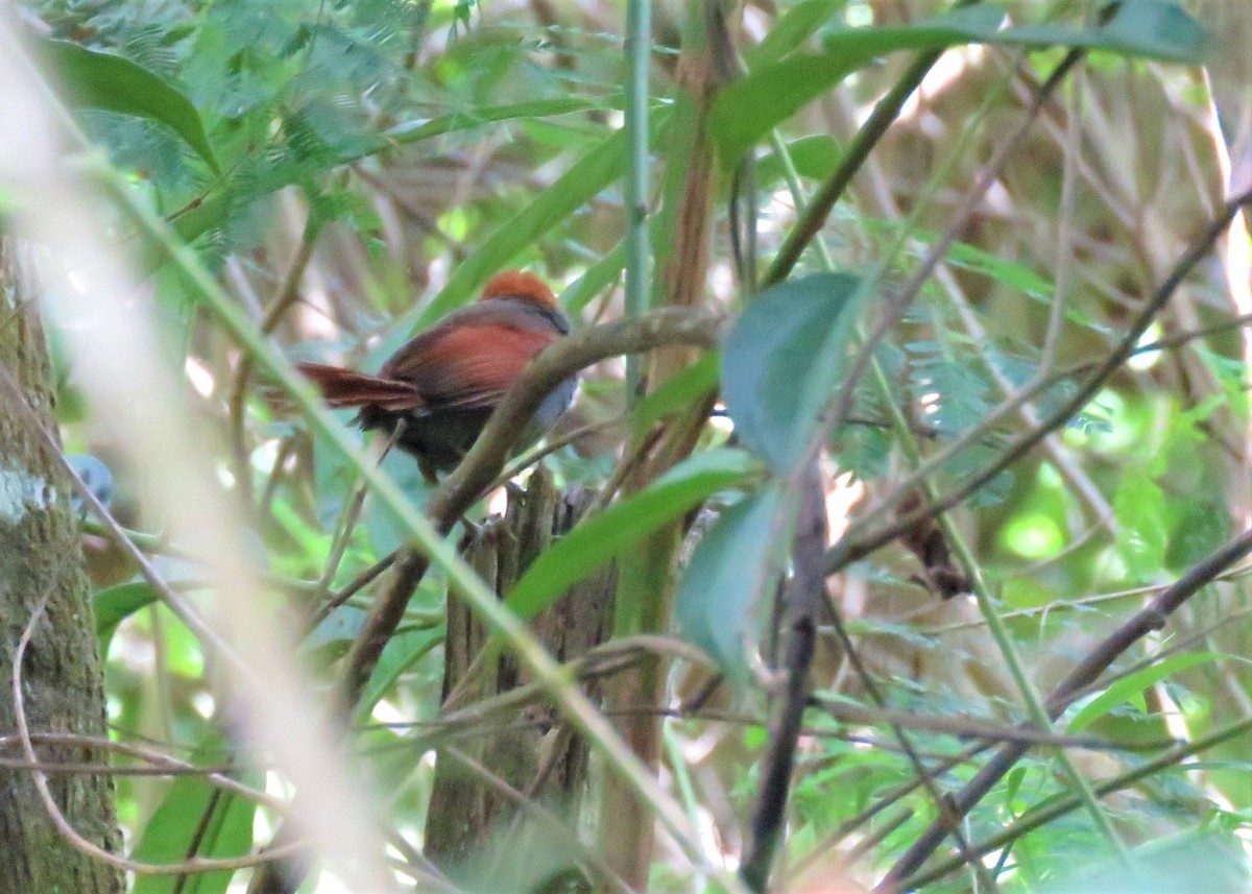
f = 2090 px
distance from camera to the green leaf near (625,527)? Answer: Maybe 615 mm.
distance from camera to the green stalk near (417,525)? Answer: Maybe 626 mm.
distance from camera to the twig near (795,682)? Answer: Maybe 608 mm.
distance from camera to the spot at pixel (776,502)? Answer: Maybe 598 mm.
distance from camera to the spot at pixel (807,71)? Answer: Maybe 683 mm.
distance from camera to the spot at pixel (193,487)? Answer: Maybe 495 mm.
